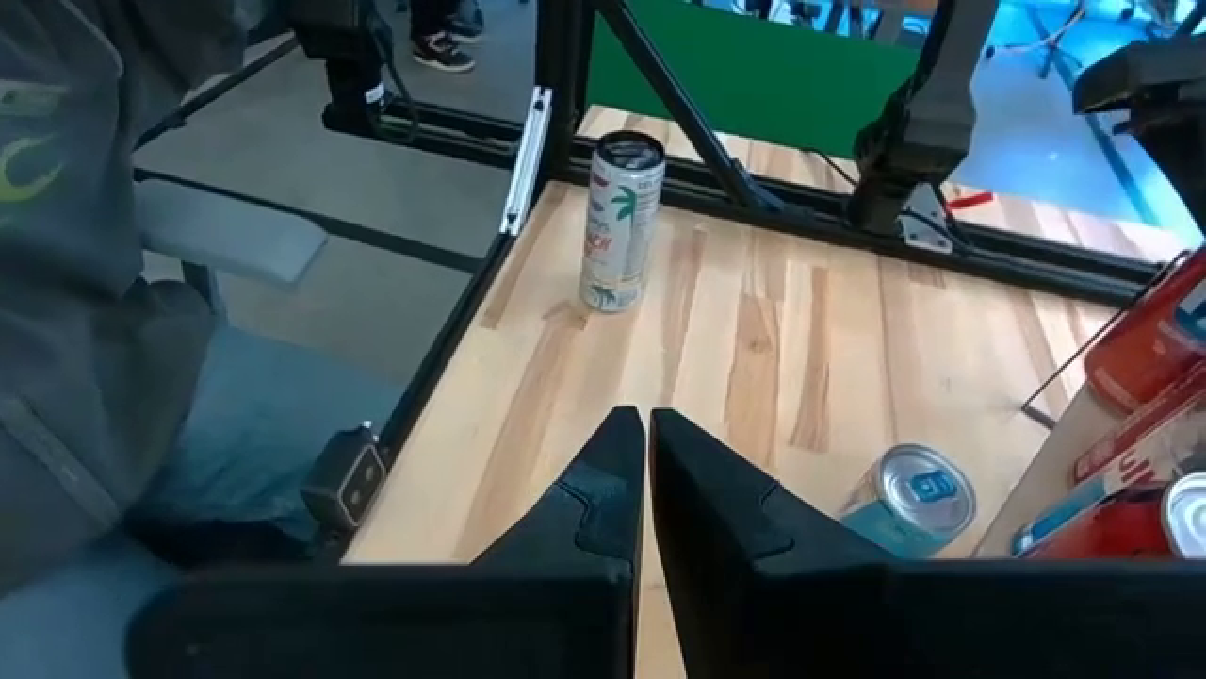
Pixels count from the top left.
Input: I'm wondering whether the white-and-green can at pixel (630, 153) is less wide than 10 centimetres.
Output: yes
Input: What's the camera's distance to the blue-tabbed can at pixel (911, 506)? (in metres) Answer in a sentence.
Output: The blue-tabbed can at pixel (911, 506) lies at roughly 0.314 metres from the camera.
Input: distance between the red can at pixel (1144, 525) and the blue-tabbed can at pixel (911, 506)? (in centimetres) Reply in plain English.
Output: Straight-line distance, the red can at pixel (1144, 525) to the blue-tabbed can at pixel (911, 506): 15.1 centimetres.
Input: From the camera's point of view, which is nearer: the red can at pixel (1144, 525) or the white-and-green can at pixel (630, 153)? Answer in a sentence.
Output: Between the red can at pixel (1144, 525) and the white-and-green can at pixel (630, 153), the one more in the foreground is the red can.
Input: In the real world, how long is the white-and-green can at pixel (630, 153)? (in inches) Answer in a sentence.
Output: The estimated length of the white-and-green can at pixel (630, 153) is 6.1 inches.
